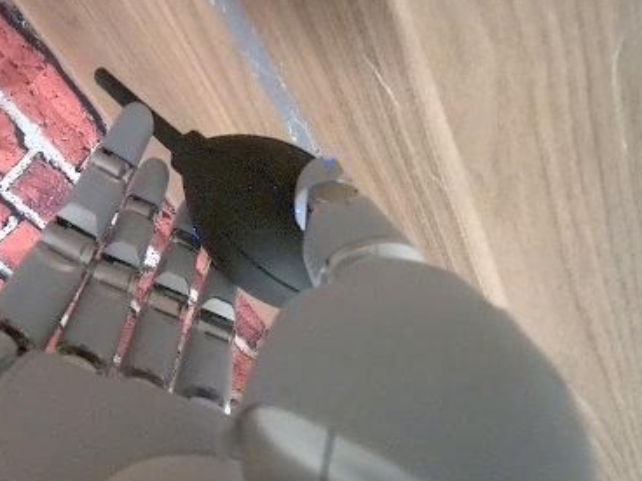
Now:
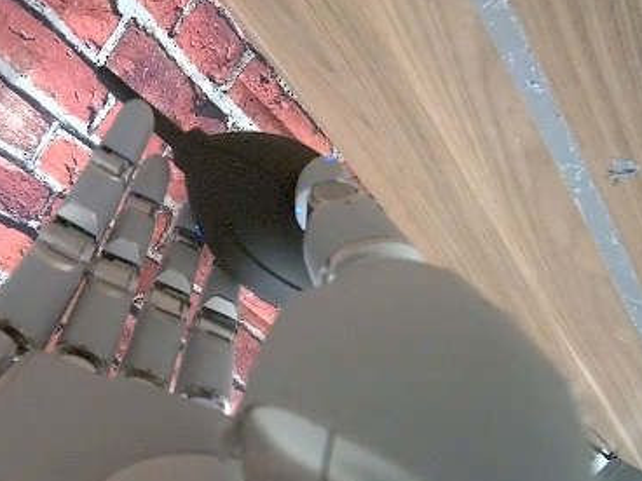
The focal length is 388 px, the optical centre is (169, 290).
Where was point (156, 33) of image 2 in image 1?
[63, 168]
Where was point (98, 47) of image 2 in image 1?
[1, 174]
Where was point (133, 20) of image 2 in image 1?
[40, 154]
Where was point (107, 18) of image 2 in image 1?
[12, 150]
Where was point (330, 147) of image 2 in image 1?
hidden
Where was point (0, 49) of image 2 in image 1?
out of view
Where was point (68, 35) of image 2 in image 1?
out of view
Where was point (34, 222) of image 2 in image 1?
out of view
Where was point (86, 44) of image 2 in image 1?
out of view
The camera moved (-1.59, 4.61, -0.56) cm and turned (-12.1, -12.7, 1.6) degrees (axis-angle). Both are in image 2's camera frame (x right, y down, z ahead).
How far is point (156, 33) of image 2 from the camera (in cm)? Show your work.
In image 1: (63, 168)
Lens distortion: small, but non-square pixels can throw off triangulation
Depth ≈ 45.8 cm
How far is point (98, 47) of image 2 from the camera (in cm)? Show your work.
In image 1: (1, 174)
Lens distortion: small, but non-square pixels can throw off triangulation
Depth ≈ 44.0 cm
